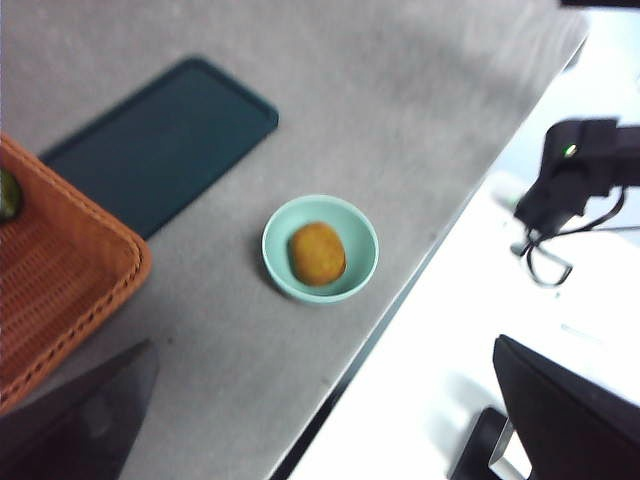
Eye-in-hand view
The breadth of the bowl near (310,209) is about 12.0 cm.
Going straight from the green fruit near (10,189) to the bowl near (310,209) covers 29.7 cm.
